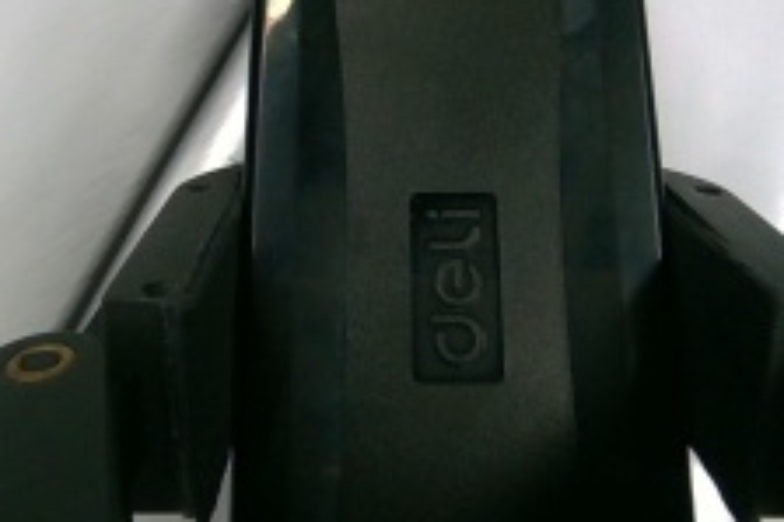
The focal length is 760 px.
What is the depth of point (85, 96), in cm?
13.0
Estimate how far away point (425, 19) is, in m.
0.08
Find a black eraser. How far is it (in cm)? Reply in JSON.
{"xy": [449, 211], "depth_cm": 7.8}
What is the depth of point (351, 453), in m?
0.07
